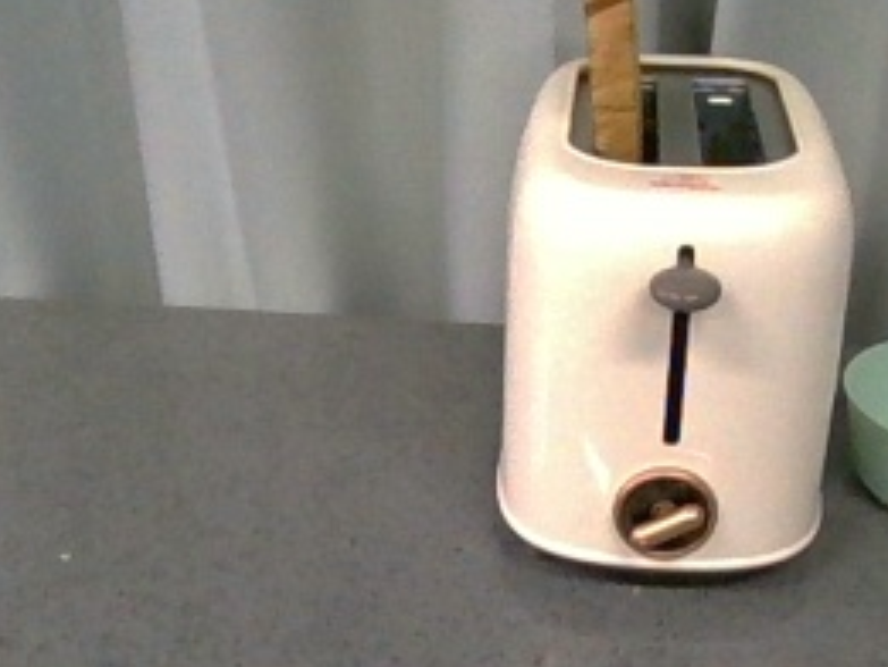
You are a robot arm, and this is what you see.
If this photo were cut into a left photo and a right photo, which one, left or right, would the cream toaster mostly fit into?
right
Would nudging the camera rightward bring the cream toaster closer to the middle of the view?
yes
